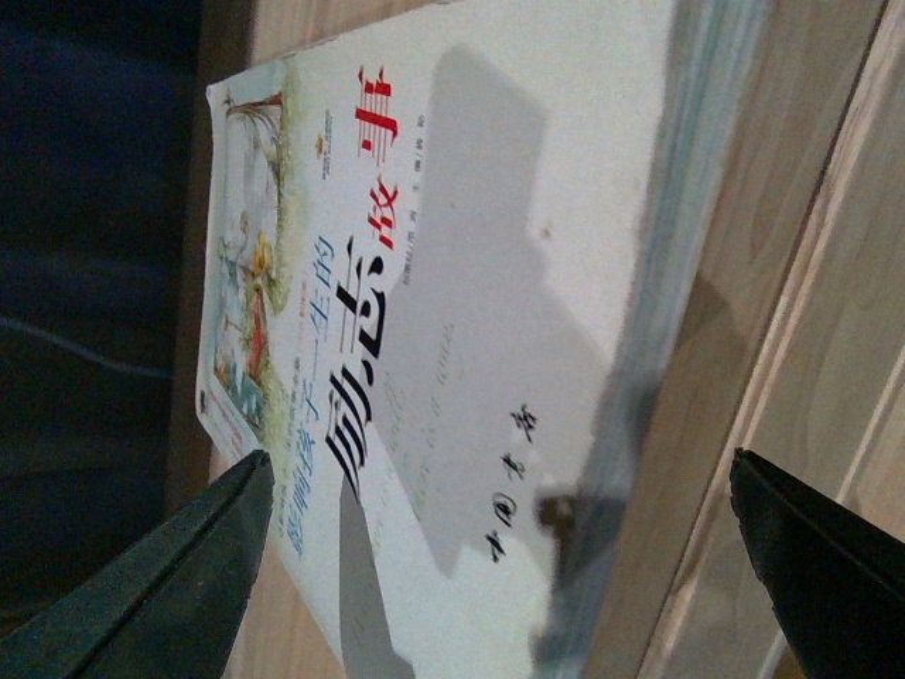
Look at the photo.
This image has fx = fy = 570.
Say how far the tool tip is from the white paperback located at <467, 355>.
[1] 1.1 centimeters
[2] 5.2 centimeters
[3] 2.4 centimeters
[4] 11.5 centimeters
3
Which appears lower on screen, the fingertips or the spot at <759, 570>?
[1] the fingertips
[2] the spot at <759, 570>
2
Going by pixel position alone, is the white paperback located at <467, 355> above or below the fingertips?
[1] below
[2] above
2
